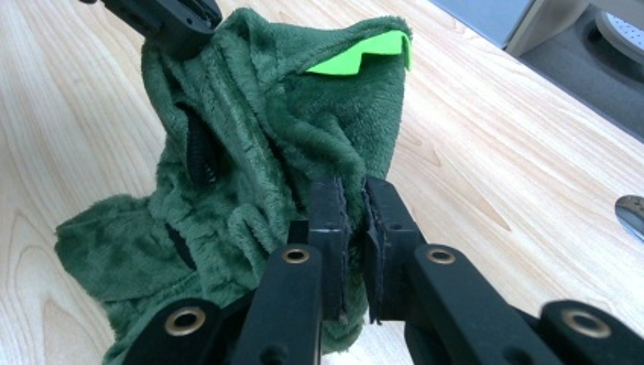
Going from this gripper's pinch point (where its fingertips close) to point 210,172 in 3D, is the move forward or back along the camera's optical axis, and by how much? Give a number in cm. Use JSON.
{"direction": "forward", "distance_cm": 5.8}

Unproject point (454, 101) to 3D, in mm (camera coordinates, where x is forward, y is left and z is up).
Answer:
(321, -130, 79)

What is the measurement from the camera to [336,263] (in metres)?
0.078

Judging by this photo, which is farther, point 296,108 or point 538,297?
point 538,297

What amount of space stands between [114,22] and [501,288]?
17.16 inches

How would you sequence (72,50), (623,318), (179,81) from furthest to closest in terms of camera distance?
(72,50) → (623,318) → (179,81)

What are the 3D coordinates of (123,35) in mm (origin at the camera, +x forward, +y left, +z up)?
(335, 202, 150)

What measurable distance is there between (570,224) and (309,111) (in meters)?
0.247

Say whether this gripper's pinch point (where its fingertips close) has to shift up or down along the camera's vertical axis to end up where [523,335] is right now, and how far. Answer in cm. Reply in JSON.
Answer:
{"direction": "down", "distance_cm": 1.7}

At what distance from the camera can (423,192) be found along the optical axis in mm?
260

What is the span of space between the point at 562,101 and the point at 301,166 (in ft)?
1.114

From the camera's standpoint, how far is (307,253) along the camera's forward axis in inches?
2.77

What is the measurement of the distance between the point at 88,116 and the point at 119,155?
5.5 centimetres

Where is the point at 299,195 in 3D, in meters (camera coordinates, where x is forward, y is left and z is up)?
(0.122, 0.008, -0.005)

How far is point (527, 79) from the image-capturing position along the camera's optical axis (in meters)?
0.348

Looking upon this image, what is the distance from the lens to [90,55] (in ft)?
1.034

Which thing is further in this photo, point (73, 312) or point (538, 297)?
point (538, 297)

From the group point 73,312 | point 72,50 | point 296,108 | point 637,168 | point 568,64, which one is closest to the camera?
point 296,108

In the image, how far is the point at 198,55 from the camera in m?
0.152

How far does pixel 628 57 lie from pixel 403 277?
6.358ft

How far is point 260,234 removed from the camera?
4.59 inches

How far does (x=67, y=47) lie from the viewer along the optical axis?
0.318 m

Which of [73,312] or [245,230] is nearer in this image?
[245,230]

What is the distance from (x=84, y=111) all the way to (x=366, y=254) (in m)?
0.296

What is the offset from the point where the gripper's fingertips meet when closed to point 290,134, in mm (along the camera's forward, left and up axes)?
(3, 19, 23)

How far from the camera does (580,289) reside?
8.96 inches

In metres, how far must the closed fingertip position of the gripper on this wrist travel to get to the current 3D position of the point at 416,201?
0.157
